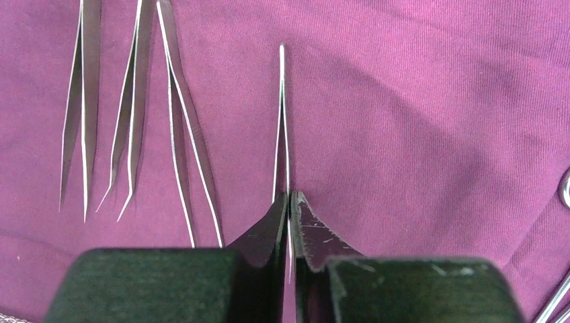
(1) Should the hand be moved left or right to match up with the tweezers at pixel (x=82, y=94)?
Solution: left
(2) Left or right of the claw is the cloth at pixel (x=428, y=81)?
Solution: right
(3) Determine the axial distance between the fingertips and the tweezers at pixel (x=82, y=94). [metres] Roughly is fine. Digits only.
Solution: 0.04
